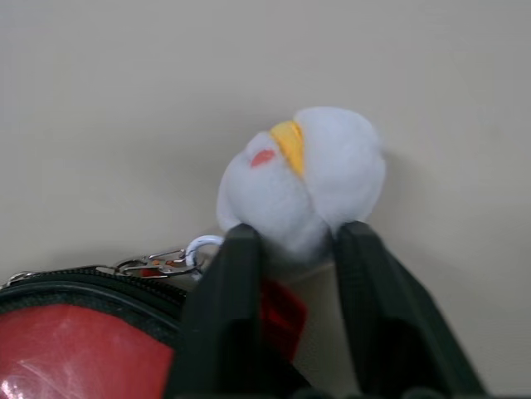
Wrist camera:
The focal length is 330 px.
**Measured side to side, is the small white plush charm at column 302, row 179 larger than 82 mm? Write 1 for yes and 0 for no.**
0

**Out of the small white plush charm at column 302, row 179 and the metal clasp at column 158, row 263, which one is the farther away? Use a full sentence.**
Seen from the camera, of the small white plush charm at column 302, row 179 and the metal clasp at column 158, row 263 the further one is the metal clasp.

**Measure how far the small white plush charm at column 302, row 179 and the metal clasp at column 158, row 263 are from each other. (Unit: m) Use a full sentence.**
The metal clasp at column 158, row 263 lies at a distance from the small white plush charm at column 302, row 179 of about 0.062 m.

